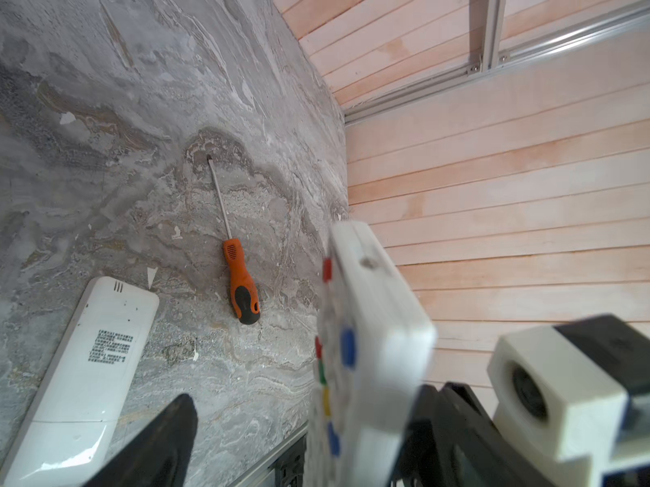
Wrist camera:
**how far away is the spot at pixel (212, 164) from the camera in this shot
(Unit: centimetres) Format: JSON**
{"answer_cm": 33.1}

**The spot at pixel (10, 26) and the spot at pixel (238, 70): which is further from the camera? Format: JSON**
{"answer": "spot at pixel (238, 70)"}

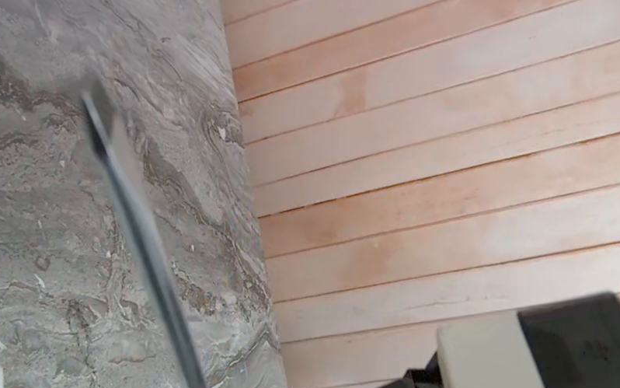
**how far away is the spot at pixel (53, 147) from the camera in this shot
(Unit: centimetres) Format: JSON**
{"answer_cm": 44.7}

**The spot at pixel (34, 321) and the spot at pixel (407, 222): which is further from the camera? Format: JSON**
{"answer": "spot at pixel (407, 222)"}

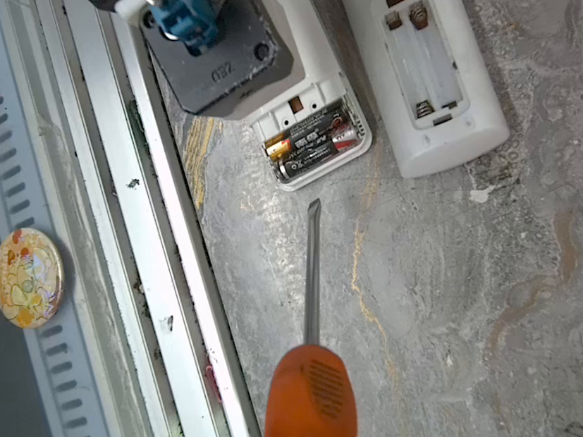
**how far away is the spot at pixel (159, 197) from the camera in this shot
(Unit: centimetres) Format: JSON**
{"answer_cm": 28.0}

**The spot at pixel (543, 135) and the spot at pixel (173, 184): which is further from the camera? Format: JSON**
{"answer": "spot at pixel (173, 184)"}

